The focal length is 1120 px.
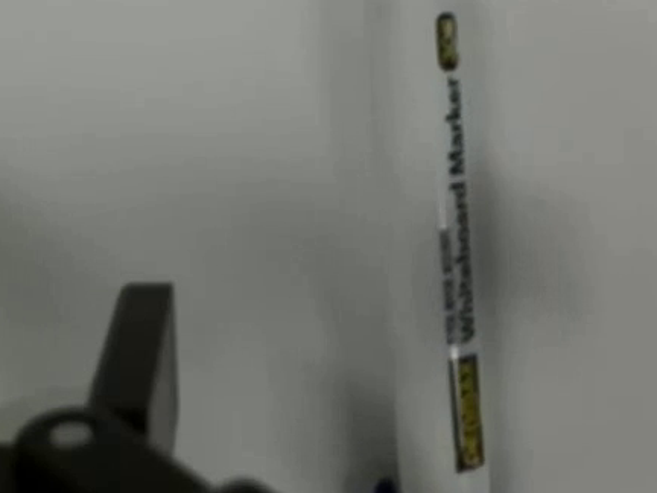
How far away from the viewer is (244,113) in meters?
0.192

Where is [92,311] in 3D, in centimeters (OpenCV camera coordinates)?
(-4.3, 1.2, 19.9)

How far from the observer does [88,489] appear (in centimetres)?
10.6

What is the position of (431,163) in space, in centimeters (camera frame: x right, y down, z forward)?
(1.7, -1.4, 18.2)

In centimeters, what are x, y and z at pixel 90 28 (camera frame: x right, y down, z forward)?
(-4.1, -3.8, 18.9)

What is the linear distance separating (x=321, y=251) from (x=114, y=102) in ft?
0.146

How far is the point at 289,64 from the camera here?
0.626 ft

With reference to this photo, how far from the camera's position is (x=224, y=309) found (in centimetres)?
19.9

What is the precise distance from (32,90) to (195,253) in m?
0.040

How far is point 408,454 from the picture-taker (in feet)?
0.632

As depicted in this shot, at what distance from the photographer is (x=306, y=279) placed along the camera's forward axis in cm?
19.8

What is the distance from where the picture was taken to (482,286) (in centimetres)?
19.8

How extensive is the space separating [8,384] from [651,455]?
0.382 ft

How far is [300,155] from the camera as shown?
194 millimetres

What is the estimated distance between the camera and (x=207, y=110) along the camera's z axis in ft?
0.630

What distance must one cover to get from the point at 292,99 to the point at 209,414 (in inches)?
2.32

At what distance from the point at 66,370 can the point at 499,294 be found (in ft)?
0.258
